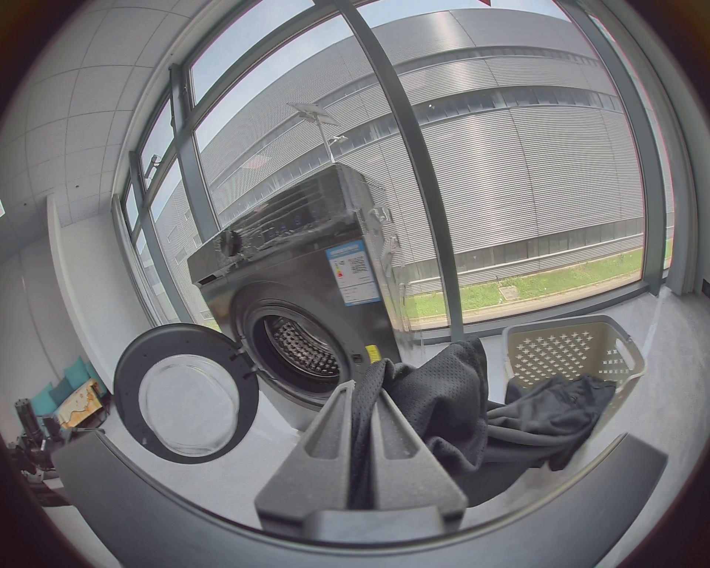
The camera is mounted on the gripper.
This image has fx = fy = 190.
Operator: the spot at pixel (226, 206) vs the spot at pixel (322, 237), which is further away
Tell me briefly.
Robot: The spot at pixel (226, 206) sits farther back.
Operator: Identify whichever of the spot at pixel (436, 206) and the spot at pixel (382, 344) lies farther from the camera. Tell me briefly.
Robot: It's the spot at pixel (436, 206).
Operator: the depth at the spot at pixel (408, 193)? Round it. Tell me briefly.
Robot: Looks like 80 cm.
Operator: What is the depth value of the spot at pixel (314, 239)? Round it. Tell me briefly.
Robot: Approximately 32 cm.
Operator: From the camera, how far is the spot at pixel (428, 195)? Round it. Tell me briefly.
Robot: Maybe 68 cm.
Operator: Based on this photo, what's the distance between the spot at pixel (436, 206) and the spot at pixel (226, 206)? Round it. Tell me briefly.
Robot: Close to 139 cm.
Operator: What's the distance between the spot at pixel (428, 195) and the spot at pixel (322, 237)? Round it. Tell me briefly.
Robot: roughly 56 cm
